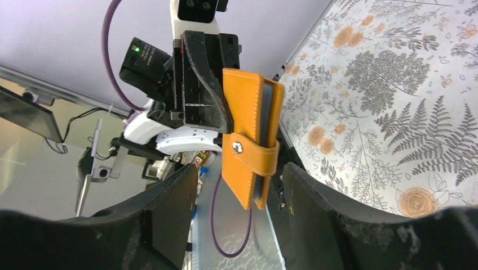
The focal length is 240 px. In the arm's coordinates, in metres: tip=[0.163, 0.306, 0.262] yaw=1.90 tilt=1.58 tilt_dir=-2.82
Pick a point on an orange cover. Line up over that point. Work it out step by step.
Orange cover: at (249, 160)
Spot straight below the gripper: (445, 239)
Error right in the image: about -0.013 m
Error up in the image: about 0.020 m
Image right, in the arm's axes = (cos(yaw), sin(yaw)) = (cos(1.90), sin(1.90)) = (-0.323, 0.946)
Image up, in the arm's axes = (-sin(yaw), cos(yaw)) = (-0.946, -0.323)
Move = error right * image right + error up * image up = -0.013 * (-0.323, 0.946) + 0.020 * (-0.946, -0.323) = (-0.015, -0.019) m
Goal = tip + move = (0.163, 0.306) + (-0.015, -0.019) = (0.148, 0.287) m
Length of the move = sqrt((-0.015)^2 + (-0.019)^2) = 0.024 m
Lined up to begin with (within 0.02 m)? 0.024 >= 0.02, so no
